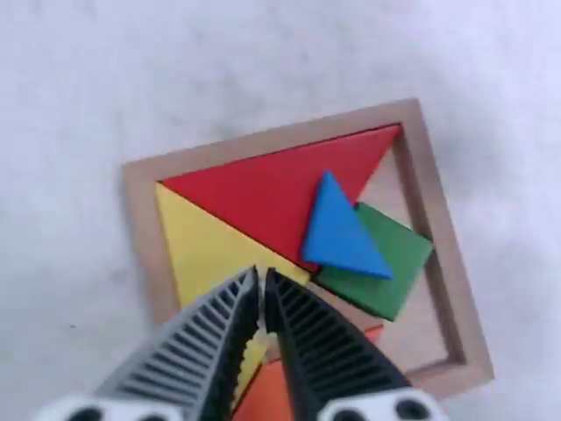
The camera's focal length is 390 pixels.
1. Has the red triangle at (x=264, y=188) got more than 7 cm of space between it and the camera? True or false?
True
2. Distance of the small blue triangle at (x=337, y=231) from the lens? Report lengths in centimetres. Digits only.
14.0
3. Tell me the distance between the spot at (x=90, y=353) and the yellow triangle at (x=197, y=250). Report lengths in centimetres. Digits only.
5.2
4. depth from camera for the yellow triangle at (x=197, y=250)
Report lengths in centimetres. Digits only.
14.0
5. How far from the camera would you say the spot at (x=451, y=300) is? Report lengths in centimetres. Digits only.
15.0
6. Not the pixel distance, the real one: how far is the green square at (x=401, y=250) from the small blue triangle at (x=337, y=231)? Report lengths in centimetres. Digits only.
2.7
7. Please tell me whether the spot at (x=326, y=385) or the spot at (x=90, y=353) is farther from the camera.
spot at (x=90, y=353)
